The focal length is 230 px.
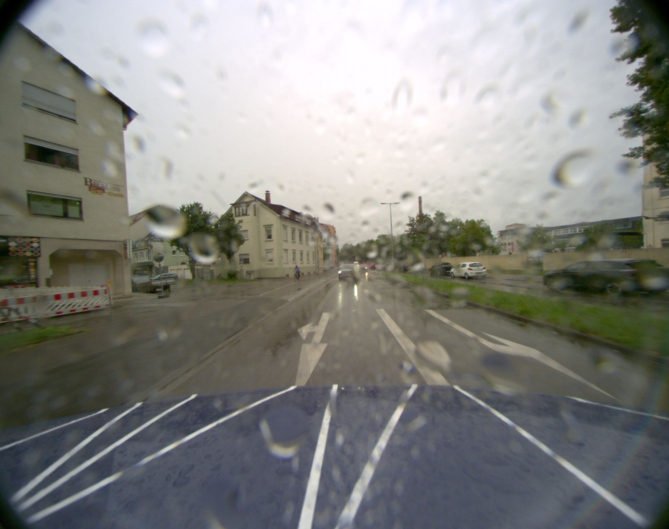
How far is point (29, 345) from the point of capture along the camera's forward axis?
5.10m

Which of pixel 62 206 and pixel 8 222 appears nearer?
pixel 8 222

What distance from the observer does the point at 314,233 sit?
45348mm

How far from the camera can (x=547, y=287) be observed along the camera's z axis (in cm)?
1254

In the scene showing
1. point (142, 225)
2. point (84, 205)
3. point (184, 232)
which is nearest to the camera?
point (84, 205)

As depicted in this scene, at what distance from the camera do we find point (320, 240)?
5109 cm

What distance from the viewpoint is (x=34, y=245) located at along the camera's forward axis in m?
12.1

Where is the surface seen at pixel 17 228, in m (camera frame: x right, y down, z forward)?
(-15.75, -1.89, 11.64)

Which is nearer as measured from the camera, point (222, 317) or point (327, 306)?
point (222, 317)

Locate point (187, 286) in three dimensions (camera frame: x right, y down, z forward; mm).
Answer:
(-16298, 2120, 25796)

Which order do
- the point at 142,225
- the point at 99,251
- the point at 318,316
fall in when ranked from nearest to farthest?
the point at 318,316
the point at 99,251
the point at 142,225

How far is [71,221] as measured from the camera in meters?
13.2

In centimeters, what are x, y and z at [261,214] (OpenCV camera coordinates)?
(-1097, -776, 3456)

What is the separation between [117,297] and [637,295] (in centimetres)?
2655

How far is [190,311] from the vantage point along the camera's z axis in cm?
948

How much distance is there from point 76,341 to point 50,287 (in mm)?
11310

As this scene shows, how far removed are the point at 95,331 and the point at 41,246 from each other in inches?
408

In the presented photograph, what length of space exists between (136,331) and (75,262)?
1324cm

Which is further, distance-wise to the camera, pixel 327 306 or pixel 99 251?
pixel 99 251

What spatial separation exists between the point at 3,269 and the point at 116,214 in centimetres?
653

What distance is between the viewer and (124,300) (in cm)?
1492

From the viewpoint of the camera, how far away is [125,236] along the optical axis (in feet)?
49.7

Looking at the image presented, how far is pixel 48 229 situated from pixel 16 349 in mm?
12000
